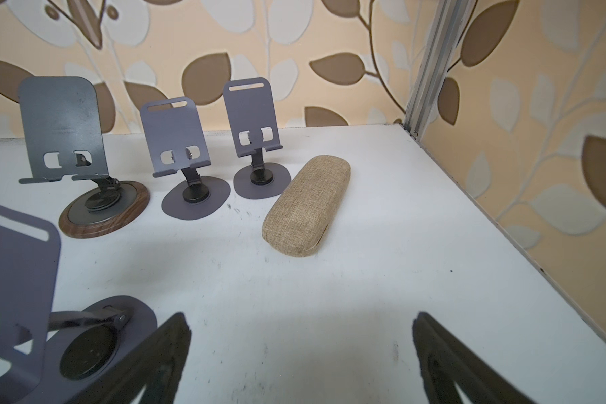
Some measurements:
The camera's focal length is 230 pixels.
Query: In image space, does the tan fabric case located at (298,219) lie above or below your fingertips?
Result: above
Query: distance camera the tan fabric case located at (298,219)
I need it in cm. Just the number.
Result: 22.8
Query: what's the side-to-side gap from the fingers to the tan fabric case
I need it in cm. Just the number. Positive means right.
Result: -0.1
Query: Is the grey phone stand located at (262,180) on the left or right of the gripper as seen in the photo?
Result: left
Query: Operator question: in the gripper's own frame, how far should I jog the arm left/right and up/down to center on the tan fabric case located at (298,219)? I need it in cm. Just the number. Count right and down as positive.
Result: -0.1, 3.2
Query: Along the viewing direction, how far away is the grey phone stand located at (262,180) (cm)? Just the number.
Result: 32.4
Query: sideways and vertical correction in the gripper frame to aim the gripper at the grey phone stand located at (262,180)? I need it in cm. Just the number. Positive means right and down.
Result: -5.3, 3.5
